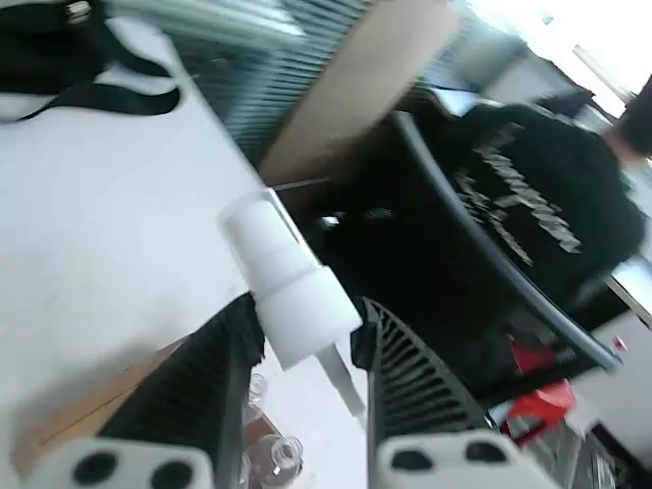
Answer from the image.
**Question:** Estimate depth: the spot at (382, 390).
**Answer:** 9.6 centimeters

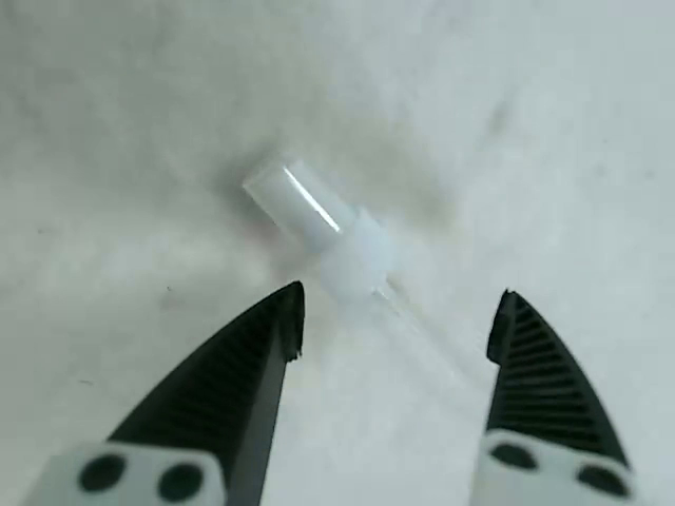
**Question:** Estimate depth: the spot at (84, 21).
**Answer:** 13.2 centimeters

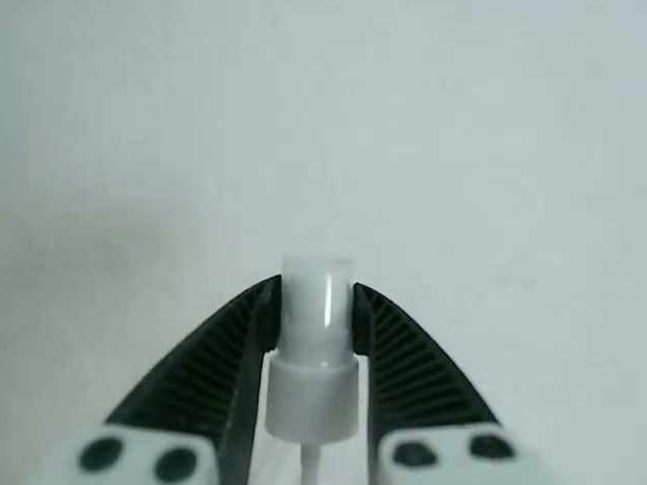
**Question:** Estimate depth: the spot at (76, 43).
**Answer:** 25.2 centimeters

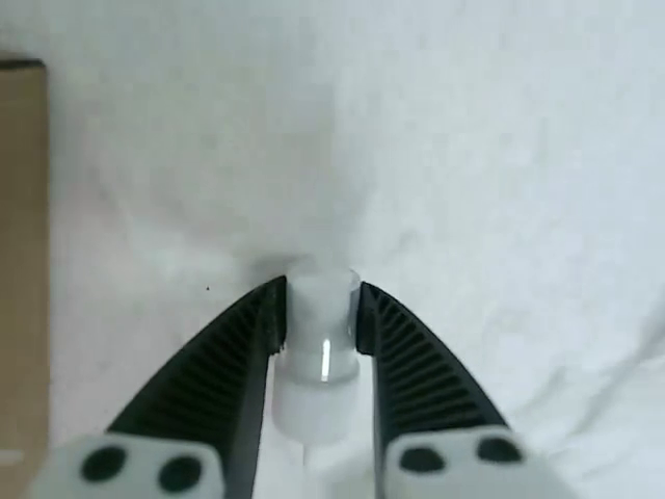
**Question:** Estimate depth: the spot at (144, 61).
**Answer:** 13.0 centimeters

